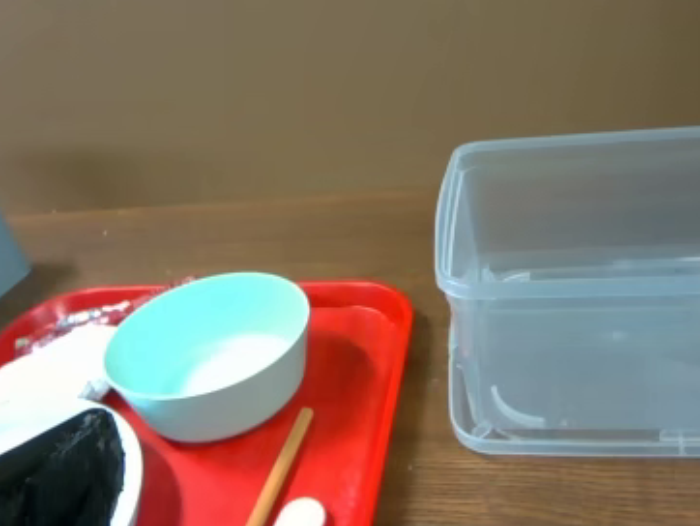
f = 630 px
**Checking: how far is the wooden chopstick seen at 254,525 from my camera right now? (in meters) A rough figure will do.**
0.29 meters.

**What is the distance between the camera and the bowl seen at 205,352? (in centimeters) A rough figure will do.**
40 centimeters.

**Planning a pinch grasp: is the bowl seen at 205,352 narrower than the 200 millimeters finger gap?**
Yes.

